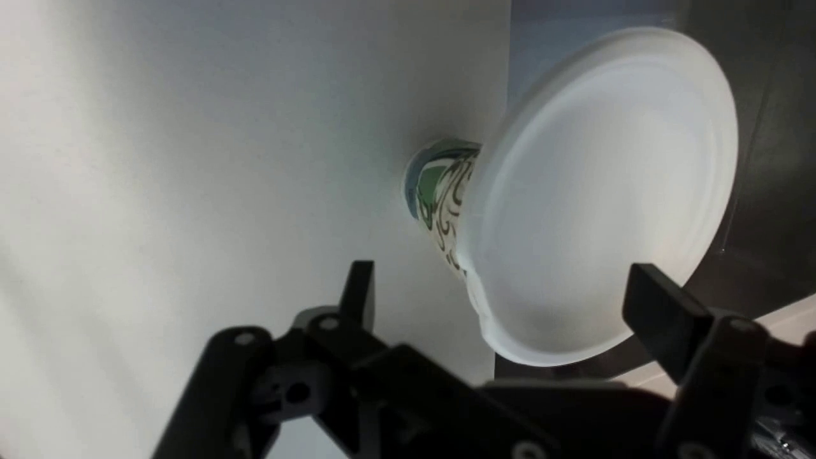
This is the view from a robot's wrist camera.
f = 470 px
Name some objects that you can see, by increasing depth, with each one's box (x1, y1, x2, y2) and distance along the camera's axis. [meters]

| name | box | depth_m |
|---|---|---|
| white plate | [456, 28, 738, 366] | 0.191 |
| patterned paper cup | [404, 139, 481, 279] | 0.246 |

